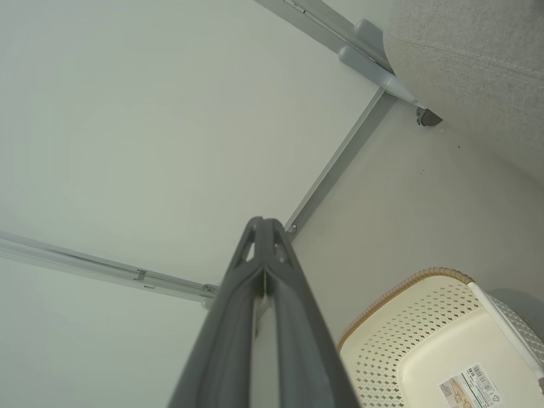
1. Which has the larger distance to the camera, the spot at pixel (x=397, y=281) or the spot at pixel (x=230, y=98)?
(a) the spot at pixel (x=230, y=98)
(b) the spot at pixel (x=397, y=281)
(a) the spot at pixel (x=230, y=98)
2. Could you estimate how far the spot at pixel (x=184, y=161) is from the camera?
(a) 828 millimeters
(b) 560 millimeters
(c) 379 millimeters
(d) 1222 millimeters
(a) 828 millimeters
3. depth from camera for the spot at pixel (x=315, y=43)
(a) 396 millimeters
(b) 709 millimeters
(b) 709 millimeters
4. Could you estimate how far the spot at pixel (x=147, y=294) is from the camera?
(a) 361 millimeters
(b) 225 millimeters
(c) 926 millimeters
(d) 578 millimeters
(c) 926 millimeters
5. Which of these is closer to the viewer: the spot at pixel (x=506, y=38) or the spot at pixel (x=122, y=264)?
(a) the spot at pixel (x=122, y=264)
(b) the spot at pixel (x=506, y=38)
(b) the spot at pixel (x=506, y=38)
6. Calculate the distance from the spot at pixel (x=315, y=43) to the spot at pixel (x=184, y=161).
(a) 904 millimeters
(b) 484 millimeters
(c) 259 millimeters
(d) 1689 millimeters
(b) 484 millimeters
